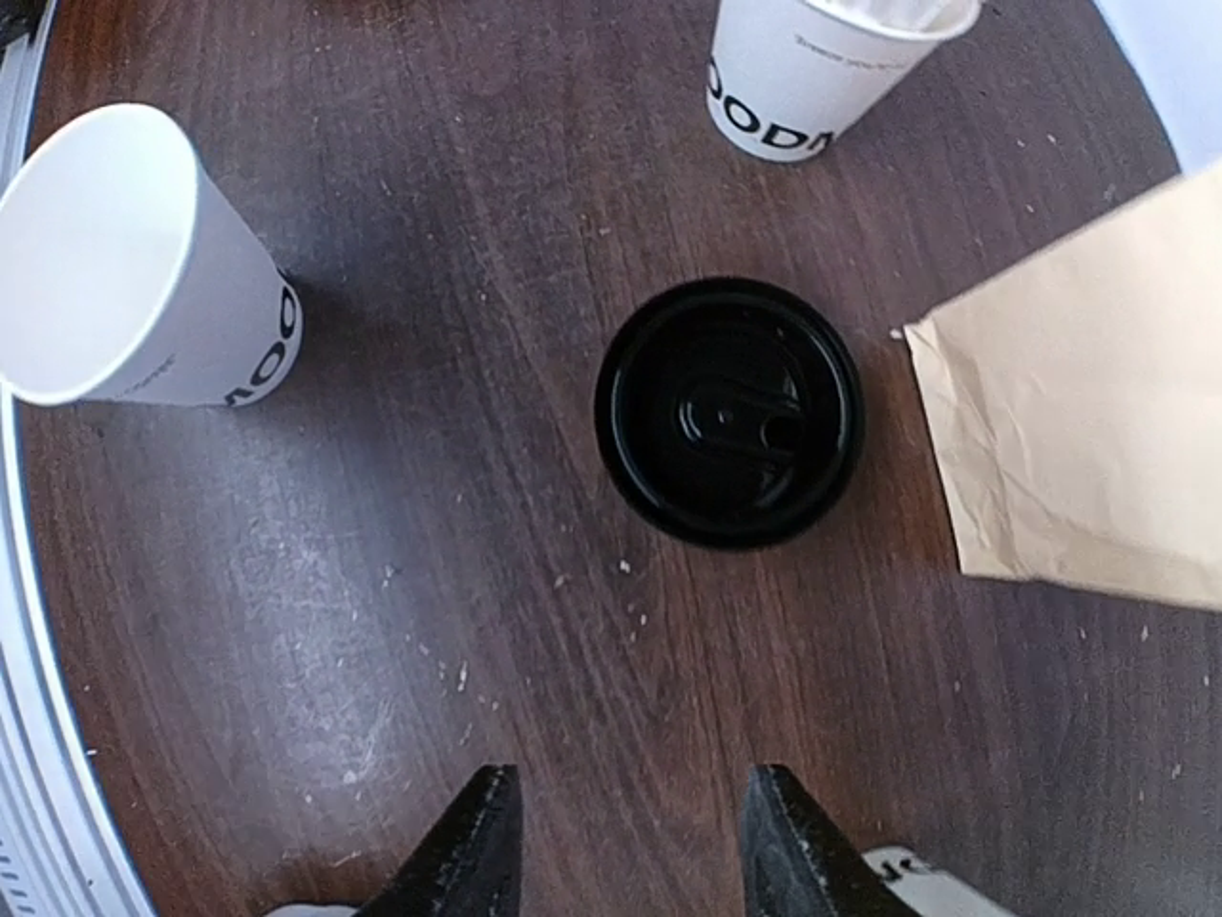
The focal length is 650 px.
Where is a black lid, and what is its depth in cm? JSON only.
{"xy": [728, 402], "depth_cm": 22.1}
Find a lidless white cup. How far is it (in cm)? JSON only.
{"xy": [142, 295], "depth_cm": 12.9}
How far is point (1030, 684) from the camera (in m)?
0.256
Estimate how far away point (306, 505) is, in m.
0.233
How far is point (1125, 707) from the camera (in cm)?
26.1
